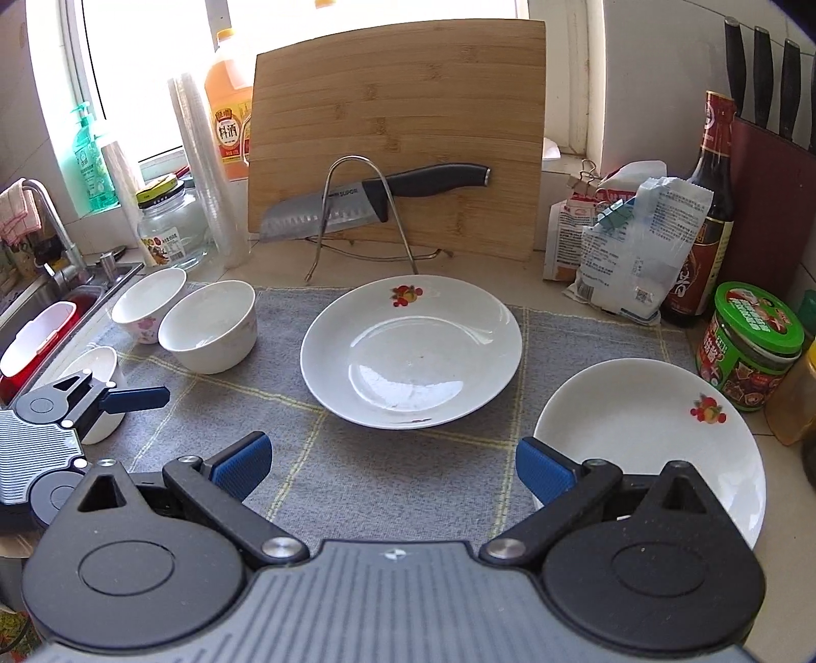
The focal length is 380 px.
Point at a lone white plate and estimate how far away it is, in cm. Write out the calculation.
Pixel: (411, 352)
Opposite edges: (302, 374), (519, 329)
Size in the image = sqrt((519 - 302)^2 + (374 - 329)^2) = 222 px
Actual size ≈ 17.9 cm
Distance from the camera = focal length * actual size / size in the image = 380 * 17.9 / 222 = 30.6 cm
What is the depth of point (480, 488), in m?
0.239
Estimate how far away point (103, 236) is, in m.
0.694
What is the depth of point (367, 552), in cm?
5.6
